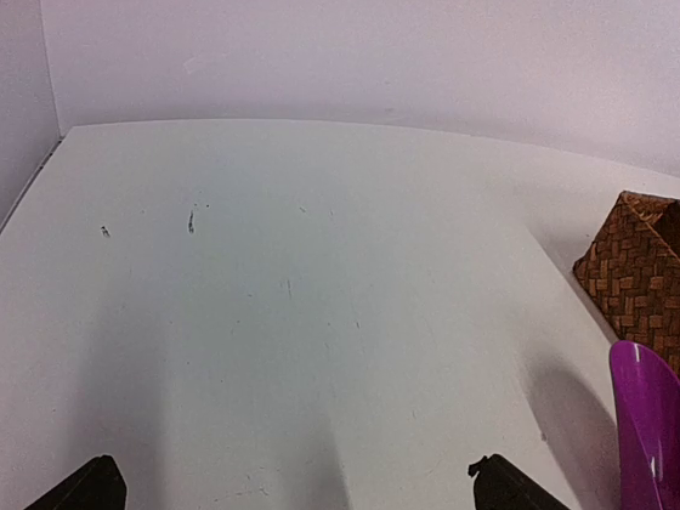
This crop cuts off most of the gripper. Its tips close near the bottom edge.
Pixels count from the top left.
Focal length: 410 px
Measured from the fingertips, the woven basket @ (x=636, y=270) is 27 centimetres away.
